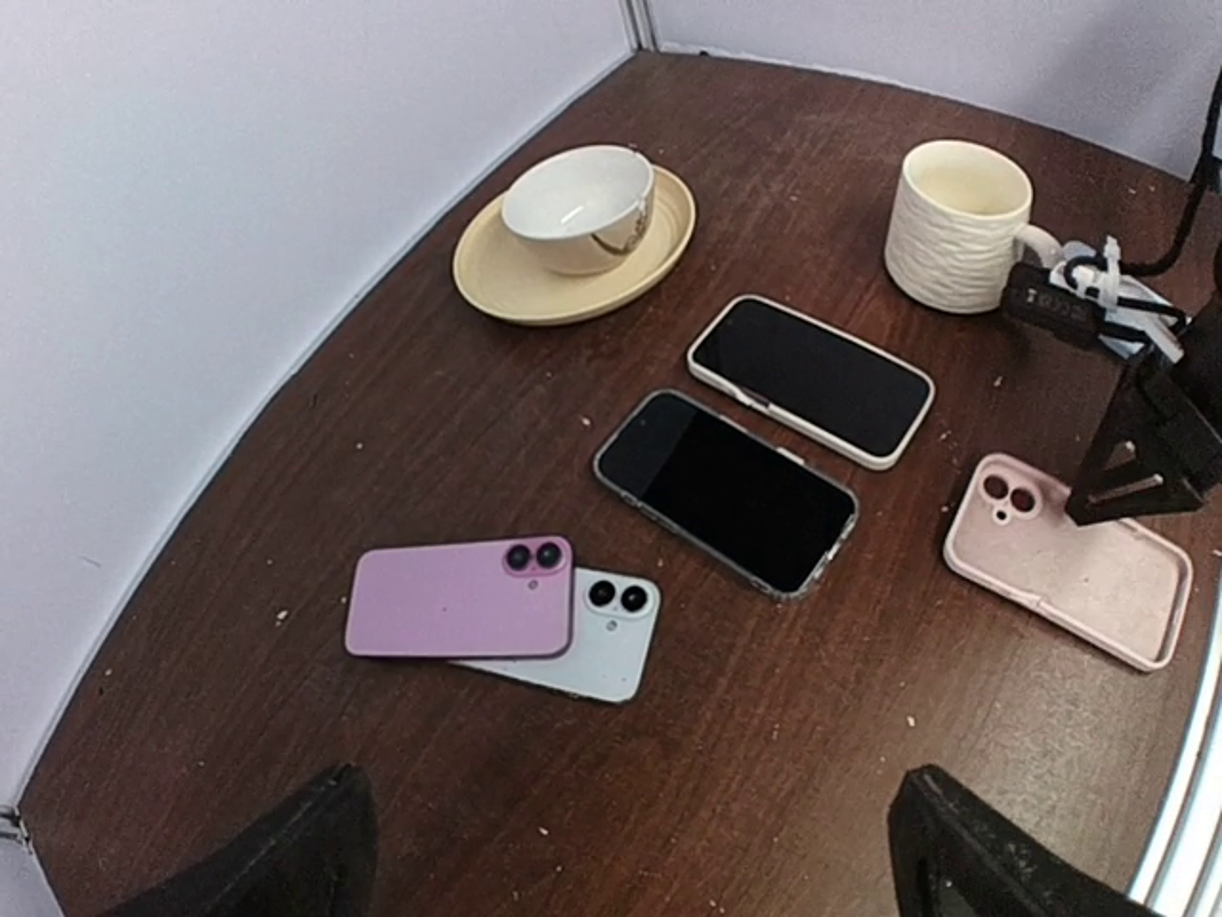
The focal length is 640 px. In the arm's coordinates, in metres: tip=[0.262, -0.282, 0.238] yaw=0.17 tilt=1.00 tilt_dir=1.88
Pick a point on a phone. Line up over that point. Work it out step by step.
Phone: pixel (778, 362)
Where the gripper would land: (733, 828)
Error right in the picture ~ 0.047 m
Error up in the picture ~ 0.269 m
Picture right, in the arm's axes = (cos(yaw), sin(yaw)) = (cos(0.17), sin(0.17)) = (0.986, 0.169)
Picture up, in the arm's axes = (-sin(yaw), cos(yaw)) = (-0.169, 0.986)
Move = error right * picture right + error up * picture up = 0.047 * (0.986, 0.169) + 0.269 * (-0.169, 0.986) = (0.001, 0.273) m
Target = tip + move = (0.262, -0.282) + (0.001, 0.273) = (0.263, -0.009) m
Distance to move = sqrt(0.001**2 + 0.273**2) = 0.273 m
Lined up before moving (within 0.02 m)? 0.273 >= 0.02, so no
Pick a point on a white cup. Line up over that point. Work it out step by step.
White cup: pixel (961, 230)
Where the gripper would land: (733, 828)
Error right in the picture ~ 0.175 m
Error up in the picture ~ 0.308 m
Picture right, in the arm's axes = (cos(yaw), sin(yaw)) = (cos(0.17), sin(0.17)) = (0.986, 0.169)
Picture up, in the arm's axes = (-sin(yaw), cos(yaw)) = (-0.169, 0.986)
Move = error right * picture right + error up * picture up = 0.175 * (0.986, 0.169) + 0.308 * (-0.169, 0.986) = (0.120, 0.333) m
Target = tip + move = (0.262, -0.282) + (0.120, 0.333) = (0.382, 0.051) m
Distance to move = sqrt(0.120**2 + 0.333**2) = 0.354 m
Lined up before moving (within 0.02 m)? 0.354 >= 0.02, so no
